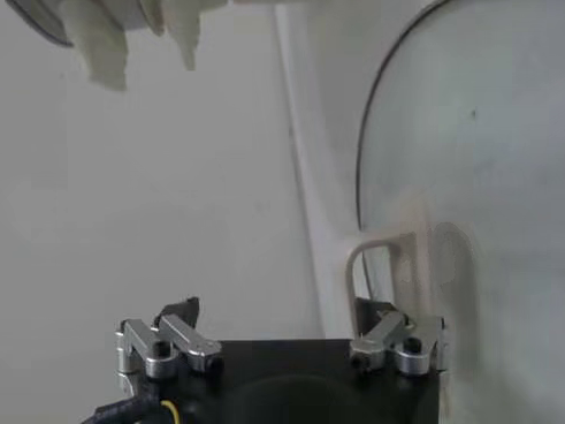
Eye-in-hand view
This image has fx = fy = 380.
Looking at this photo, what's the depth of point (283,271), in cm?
about 62.1 centimeters
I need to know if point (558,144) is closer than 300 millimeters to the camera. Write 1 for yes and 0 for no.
1
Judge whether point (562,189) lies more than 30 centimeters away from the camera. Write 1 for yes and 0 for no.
0
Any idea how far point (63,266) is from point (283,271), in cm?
about 34.6 centimeters
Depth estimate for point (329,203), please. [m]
about 0.445 meters
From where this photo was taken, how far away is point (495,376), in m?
about 0.196 meters
